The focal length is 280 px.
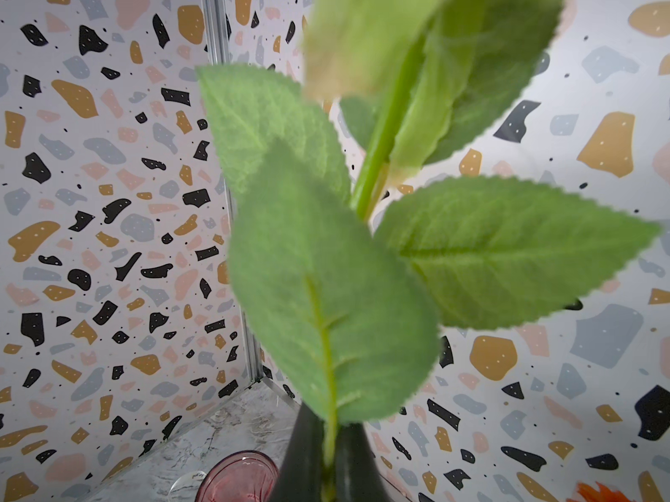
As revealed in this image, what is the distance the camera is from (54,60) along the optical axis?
445 millimetres

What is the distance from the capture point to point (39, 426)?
0.507m

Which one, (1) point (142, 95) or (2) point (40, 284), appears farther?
(1) point (142, 95)

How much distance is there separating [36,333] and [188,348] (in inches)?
10.85

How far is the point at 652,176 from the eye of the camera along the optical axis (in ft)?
0.859

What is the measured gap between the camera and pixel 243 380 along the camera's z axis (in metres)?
0.827

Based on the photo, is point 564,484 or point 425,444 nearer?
point 564,484

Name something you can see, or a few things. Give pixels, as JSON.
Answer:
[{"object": "orange bloom", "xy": [601, 495]}]

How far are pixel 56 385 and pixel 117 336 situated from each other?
0.373 feet

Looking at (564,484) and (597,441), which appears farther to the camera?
(564,484)

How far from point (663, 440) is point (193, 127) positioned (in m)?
0.830

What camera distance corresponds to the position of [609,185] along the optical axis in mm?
281

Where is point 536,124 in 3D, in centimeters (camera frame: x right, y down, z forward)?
(21.6, -12.6, 30.8)

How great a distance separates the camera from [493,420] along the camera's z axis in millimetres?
410

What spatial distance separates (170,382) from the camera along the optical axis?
67.1 cm

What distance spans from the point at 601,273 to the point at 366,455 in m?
0.065

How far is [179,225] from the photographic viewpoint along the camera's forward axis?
0.623m

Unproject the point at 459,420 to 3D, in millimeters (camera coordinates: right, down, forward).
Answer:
(193, 246, 445)
